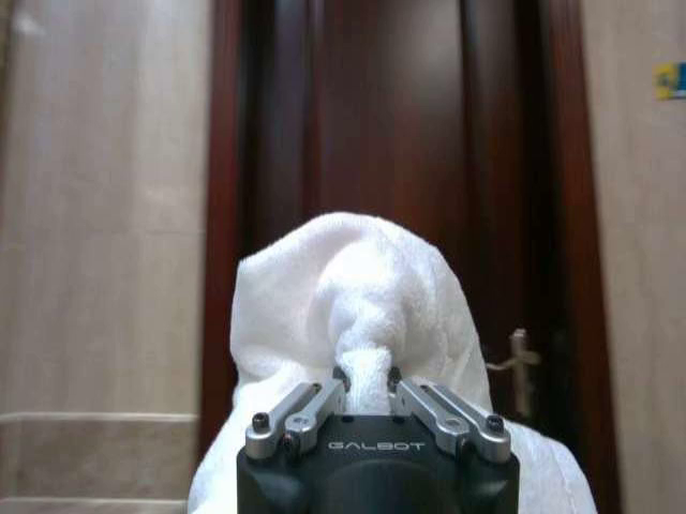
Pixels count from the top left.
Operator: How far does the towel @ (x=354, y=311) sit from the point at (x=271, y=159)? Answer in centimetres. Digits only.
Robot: 72.5
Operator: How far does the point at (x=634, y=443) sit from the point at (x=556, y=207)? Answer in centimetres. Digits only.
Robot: 37.4
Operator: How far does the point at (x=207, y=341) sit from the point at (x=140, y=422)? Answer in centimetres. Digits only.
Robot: 18.0
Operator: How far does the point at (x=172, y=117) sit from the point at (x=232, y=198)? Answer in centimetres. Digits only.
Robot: 22.4
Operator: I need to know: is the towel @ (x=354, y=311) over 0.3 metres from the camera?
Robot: nope
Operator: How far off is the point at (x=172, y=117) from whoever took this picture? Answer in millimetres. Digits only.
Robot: 791
